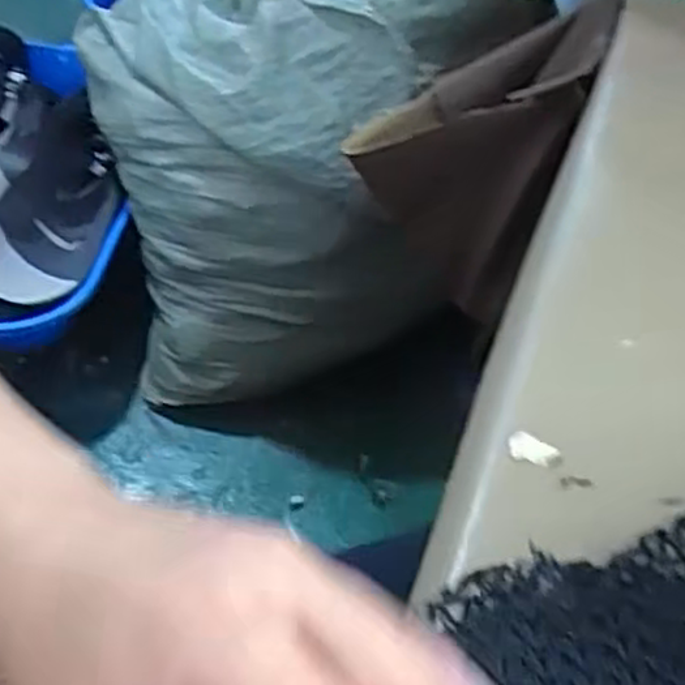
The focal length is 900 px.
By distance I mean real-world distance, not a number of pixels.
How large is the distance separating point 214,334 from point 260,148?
28.3 cm

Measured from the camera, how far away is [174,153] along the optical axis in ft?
3.376

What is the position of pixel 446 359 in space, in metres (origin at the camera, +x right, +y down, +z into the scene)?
(0.123, 0.021, 1.107)

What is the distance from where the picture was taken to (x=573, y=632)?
301 mm

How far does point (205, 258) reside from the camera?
110.0 centimetres

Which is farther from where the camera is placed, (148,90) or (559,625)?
(148,90)

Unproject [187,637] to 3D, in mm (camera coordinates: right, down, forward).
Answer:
(-34, 64, 191)

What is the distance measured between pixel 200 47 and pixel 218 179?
14.4 centimetres

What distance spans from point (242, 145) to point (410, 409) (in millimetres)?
401

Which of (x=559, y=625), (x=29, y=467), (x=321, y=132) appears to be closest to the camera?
(x=29, y=467)

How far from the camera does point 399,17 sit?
941 mm

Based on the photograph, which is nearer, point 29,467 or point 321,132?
point 29,467

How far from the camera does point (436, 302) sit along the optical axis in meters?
1.041

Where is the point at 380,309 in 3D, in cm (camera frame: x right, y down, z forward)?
(4.2, -3.8, 107.8)

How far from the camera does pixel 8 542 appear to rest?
0.719ft

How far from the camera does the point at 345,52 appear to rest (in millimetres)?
957

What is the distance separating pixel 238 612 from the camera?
18.9cm

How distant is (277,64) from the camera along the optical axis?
0.975m

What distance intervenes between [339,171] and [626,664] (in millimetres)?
738

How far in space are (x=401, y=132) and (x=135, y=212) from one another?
48.2 centimetres

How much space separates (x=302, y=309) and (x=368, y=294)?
0.094 meters

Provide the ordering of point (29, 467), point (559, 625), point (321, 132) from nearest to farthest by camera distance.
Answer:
1. point (29, 467)
2. point (559, 625)
3. point (321, 132)
